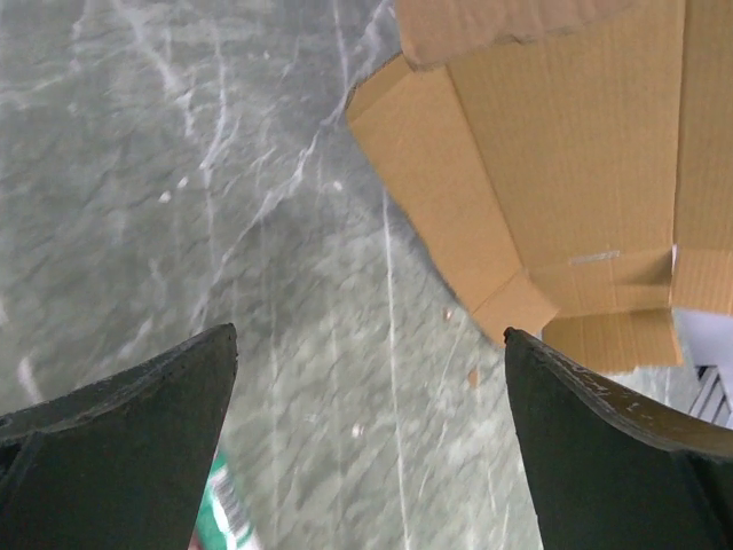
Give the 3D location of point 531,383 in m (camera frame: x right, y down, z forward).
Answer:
(0.039, 0.026, 0.116)

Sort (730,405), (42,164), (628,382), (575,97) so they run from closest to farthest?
(42,164) < (575,97) < (628,382) < (730,405)

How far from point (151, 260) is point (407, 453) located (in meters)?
0.167

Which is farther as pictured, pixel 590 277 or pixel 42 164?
pixel 590 277

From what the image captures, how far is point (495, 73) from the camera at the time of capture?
0.203 meters

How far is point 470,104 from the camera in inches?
8.51

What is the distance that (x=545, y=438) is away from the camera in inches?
4.16

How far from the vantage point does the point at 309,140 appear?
26.7 centimetres

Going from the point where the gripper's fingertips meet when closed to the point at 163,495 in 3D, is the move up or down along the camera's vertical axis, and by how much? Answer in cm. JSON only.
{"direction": "down", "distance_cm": 2.7}

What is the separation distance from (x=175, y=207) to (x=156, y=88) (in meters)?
0.053

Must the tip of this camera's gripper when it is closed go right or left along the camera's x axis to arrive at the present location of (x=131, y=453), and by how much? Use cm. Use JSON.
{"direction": "left", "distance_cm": 4.3}

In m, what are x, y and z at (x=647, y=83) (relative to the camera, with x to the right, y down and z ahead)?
(0.119, -0.081, 0.202)

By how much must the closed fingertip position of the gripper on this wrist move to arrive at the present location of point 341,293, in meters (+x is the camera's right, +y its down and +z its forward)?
(-0.014, -0.008, 0.115)

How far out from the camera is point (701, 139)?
219 mm

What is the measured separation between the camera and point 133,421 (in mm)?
90

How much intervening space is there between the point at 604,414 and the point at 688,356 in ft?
1.978

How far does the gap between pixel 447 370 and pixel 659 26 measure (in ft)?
0.674

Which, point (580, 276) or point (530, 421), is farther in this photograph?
point (580, 276)

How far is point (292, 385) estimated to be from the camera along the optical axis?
23.6cm

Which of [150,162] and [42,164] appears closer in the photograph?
[42,164]

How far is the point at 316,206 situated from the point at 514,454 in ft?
0.706

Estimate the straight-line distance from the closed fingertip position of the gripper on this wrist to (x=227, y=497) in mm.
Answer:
96

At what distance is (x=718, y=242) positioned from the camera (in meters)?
0.260

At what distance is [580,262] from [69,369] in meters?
0.277

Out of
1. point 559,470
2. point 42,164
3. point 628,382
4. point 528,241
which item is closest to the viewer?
point 559,470

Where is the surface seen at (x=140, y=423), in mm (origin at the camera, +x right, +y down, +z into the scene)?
(-42, 27, 93)

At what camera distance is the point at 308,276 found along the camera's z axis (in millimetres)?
252
